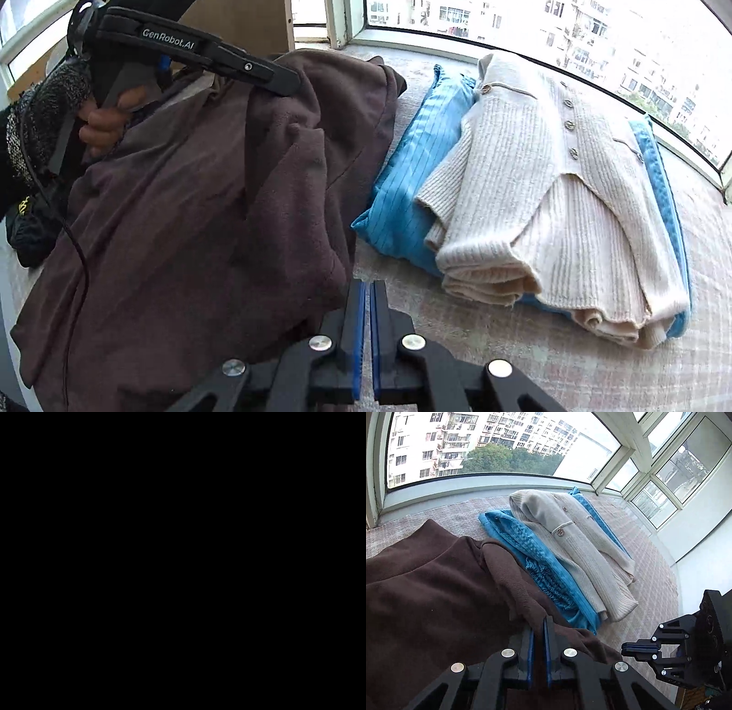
From the viewpoint of this photo, the brown garment at (x=416, y=599) is 12.3 centimeters away.
Pixel (x=615, y=468) sits 67.2 centimeters from the camera.
Measured from the camera, the closer of pixel (x=443, y=543) and pixel (x=650, y=460) is pixel (x=443, y=543).
Pixel (x=489, y=506) has a depth from the camera of 30.4 centimeters.
Straight-line distance, the brown garment at (x=416, y=599) to pixel (x=611, y=652): 22.4 centimeters.
